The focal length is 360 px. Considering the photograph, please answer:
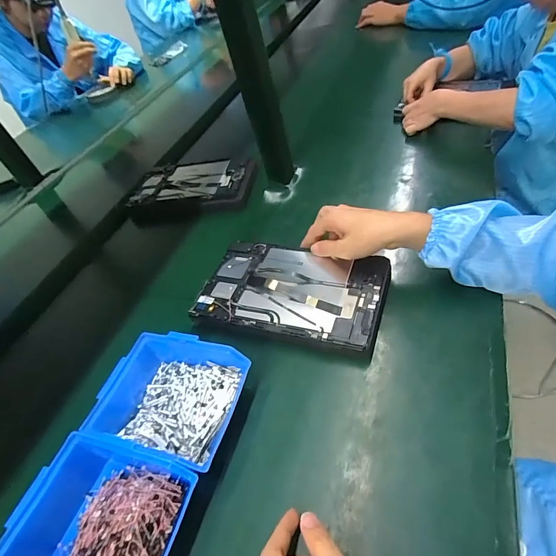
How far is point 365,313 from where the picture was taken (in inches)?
16.93

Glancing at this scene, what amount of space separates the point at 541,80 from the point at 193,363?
643 millimetres

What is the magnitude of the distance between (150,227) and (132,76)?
0.963 metres

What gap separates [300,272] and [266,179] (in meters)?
0.268

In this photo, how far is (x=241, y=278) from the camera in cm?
51.8

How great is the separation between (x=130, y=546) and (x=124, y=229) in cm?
62.1

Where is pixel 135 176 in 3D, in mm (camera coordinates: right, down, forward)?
(-594, -421, 1571)

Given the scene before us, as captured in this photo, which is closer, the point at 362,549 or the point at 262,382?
the point at 362,549

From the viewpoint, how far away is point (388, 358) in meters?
0.415

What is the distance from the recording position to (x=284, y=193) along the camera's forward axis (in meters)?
0.680

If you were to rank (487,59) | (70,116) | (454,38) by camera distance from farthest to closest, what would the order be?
(70,116) > (454,38) > (487,59)

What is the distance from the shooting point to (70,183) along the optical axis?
4.785 feet

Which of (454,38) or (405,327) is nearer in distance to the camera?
(405,327)

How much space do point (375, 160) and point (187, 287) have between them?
41.9 centimetres

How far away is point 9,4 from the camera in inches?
49.80

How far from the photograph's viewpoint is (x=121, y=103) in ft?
4.621

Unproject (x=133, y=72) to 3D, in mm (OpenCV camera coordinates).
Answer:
(-540, -767, 1425)

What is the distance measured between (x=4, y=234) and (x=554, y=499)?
1206mm

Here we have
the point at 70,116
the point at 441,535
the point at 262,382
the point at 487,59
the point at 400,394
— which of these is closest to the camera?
the point at 441,535

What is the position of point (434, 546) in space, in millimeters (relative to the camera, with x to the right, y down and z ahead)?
(131, 225, 285)

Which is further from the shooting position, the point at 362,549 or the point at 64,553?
the point at 64,553

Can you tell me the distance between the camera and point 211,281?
20.70 inches

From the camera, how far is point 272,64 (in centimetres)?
150.1
